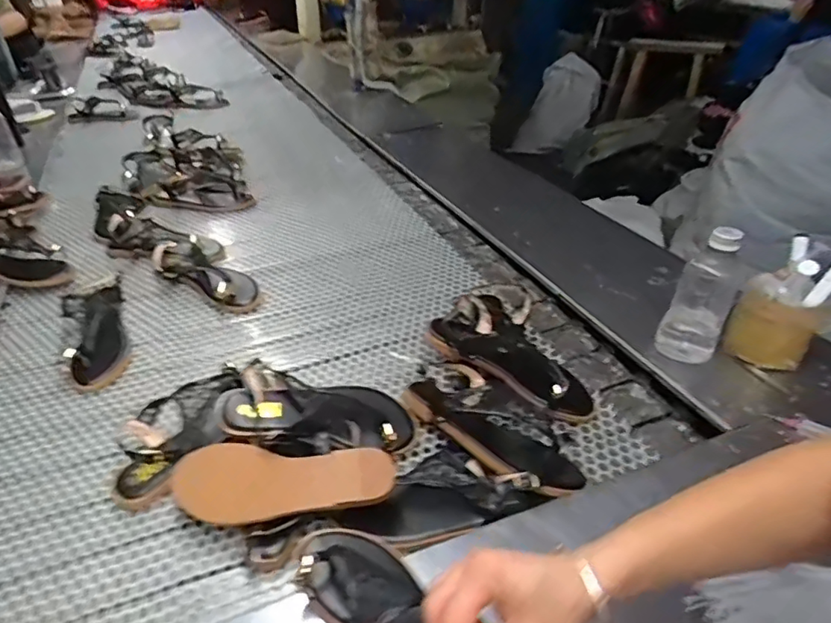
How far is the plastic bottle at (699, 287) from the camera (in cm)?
68.1
